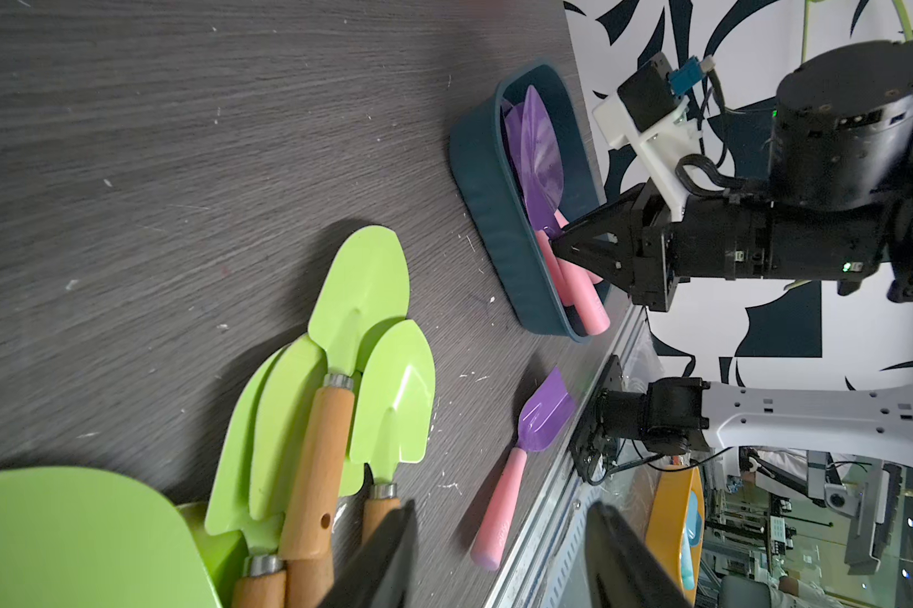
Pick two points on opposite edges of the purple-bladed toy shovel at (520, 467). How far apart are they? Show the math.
True size ≈ 19.7 cm
Endpoints: (474, 561), (563, 380)
Apparent size = √((563 − 474)² + (561 − 380)²) = 202 px
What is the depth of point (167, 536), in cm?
15.1
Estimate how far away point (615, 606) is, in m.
0.076
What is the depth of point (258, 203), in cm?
20.0
